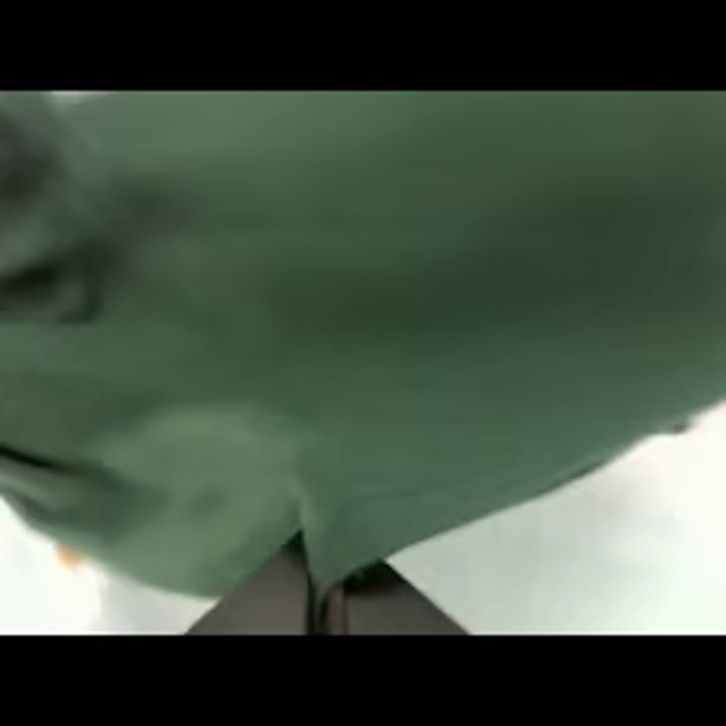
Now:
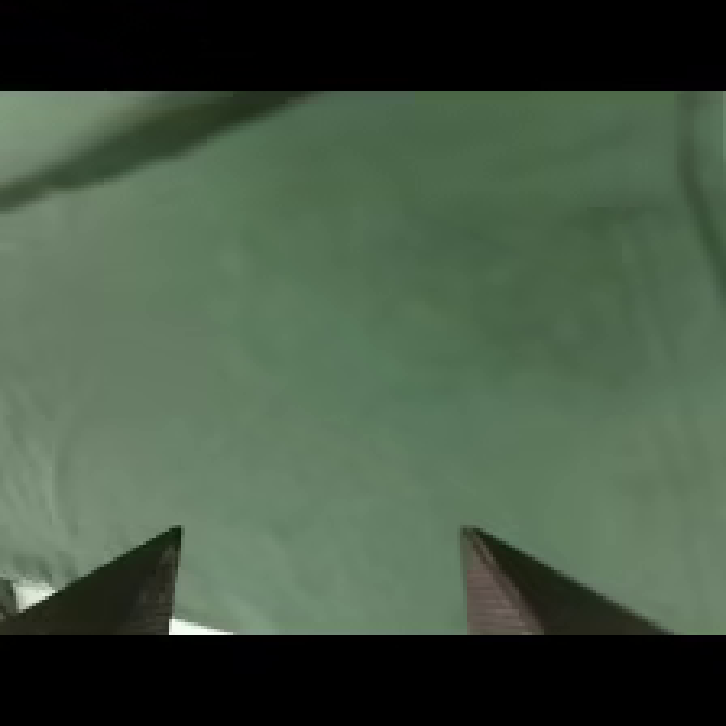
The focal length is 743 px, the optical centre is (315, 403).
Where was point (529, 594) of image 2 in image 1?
on the gripper
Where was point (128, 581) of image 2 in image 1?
on the gripper
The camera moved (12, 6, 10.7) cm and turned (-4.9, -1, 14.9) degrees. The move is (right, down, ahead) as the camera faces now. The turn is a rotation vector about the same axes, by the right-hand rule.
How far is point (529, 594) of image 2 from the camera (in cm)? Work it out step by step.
In image 1: it moves with the camera, so can't triangulate
Depth ≈ 15.0 cm
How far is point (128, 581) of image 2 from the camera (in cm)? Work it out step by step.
In image 1: it moves with the camera, so can't triangulate
Depth ≈ 15.6 cm
